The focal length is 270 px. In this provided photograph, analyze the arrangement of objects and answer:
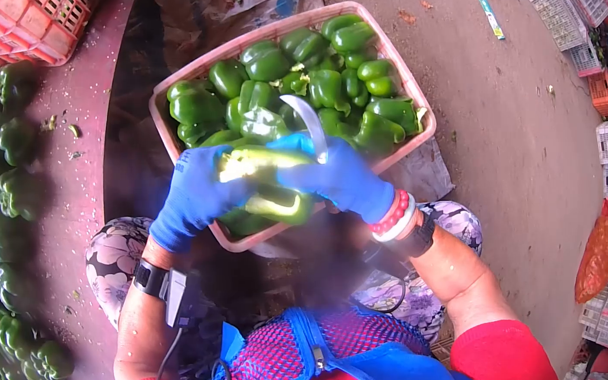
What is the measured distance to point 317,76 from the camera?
1.563ft

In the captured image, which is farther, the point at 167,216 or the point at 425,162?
the point at 425,162

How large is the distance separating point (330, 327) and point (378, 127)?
1.134 ft

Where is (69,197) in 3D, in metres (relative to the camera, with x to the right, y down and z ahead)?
(-0.410, 0.019, 0.332)

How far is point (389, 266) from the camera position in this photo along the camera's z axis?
33.0 centimetres

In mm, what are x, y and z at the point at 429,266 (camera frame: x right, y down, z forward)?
(161, 99, 306)

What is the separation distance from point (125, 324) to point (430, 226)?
0.385m

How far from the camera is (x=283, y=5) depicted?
72.8 centimetres

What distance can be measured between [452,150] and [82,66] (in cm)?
110.6

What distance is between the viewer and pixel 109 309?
26.2cm

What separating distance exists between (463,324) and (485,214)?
859 mm

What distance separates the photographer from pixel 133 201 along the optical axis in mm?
608

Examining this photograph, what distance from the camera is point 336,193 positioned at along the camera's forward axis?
28.9cm

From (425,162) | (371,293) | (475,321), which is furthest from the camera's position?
(425,162)

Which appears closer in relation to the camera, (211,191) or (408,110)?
(211,191)

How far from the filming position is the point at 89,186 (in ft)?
1.115

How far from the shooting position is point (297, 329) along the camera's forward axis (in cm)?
26.2

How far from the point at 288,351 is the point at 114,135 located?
2.244 ft

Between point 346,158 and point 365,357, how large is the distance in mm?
213

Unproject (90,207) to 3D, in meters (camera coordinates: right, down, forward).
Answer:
(-0.358, 0.034, 0.340)

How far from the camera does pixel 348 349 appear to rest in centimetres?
21.9

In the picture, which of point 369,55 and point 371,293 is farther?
point 369,55

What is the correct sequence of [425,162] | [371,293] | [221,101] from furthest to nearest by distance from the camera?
[425,162], [221,101], [371,293]
